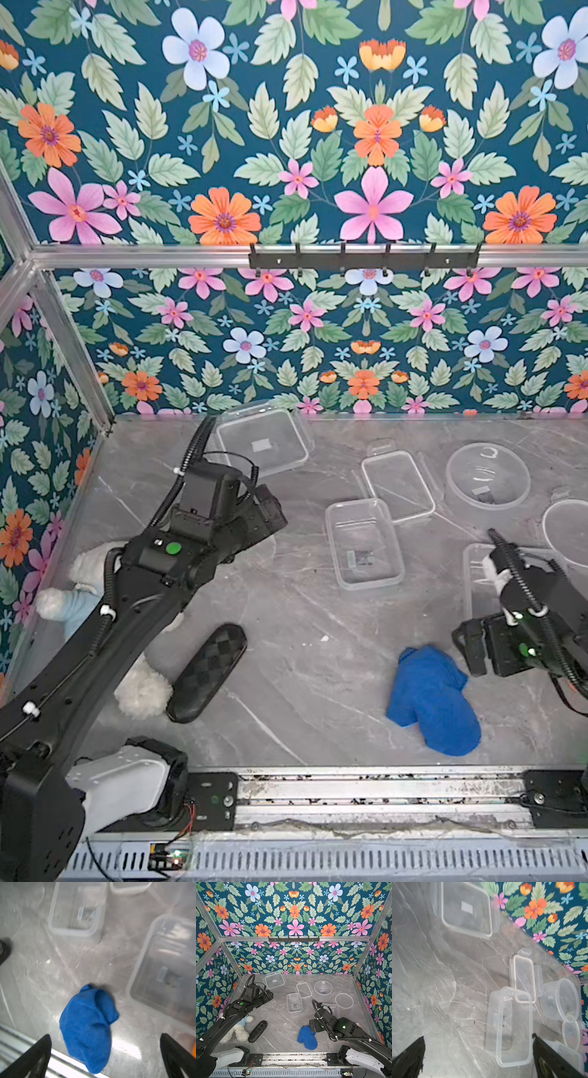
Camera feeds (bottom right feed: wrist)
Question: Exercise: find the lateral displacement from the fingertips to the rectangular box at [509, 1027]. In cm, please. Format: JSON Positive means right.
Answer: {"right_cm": 9.0}

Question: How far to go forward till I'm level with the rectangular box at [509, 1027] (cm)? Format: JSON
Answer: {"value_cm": 18.9}

